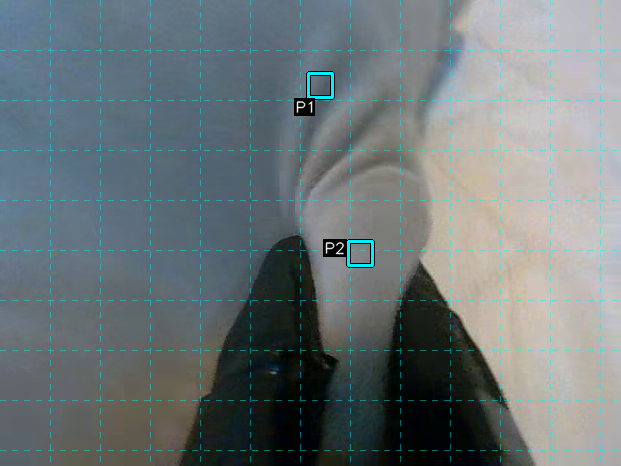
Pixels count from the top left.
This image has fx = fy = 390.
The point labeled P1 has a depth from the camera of 9.0 cm.
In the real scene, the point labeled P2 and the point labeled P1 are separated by 4.3 cm, point to point.
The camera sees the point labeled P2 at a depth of 6.9 cm.
